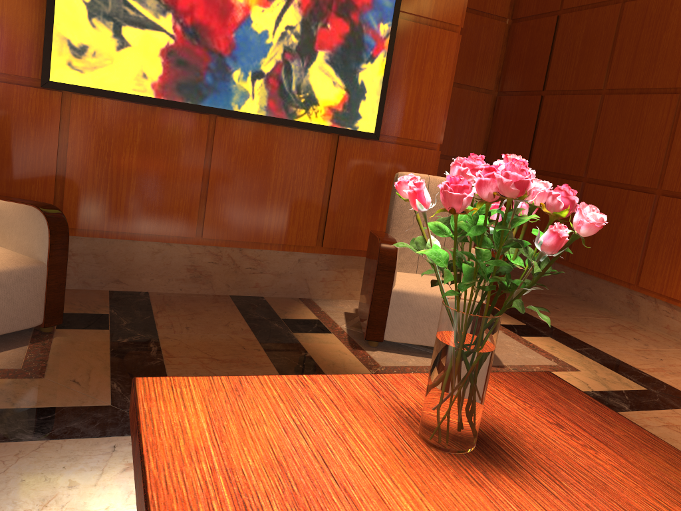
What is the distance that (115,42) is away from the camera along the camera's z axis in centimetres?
320

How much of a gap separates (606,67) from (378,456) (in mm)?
5160

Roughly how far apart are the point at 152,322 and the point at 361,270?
60.8 inches

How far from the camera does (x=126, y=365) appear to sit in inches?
101

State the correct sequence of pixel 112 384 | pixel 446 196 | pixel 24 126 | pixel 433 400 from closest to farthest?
pixel 446 196 < pixel 433 400 < pixel 112 384 < pixel 24 126

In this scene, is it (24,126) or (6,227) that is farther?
(24,126)

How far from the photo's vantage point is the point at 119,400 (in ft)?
7.39

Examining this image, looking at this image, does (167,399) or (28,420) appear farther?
(28,420)

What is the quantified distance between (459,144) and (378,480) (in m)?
5.98

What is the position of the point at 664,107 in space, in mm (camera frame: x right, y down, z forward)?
(2597, -997, 4721)

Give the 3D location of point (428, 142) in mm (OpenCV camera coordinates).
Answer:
(615, -626, 4110)

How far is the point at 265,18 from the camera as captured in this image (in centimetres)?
346

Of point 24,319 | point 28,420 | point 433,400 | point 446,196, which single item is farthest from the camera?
point 24,319

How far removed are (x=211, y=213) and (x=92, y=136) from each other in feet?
2.64

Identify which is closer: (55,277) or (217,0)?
(55,277)

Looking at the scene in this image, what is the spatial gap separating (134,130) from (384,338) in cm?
185

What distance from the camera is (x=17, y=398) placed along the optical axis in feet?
7.08

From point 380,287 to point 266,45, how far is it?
5.18ft

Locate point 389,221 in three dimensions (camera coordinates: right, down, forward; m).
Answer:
(0.30, -0.06, 3.63)

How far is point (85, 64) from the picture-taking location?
3.17 meters

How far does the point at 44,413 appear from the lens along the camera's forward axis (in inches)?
82.1

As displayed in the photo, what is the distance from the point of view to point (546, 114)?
5972mm

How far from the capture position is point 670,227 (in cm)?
459
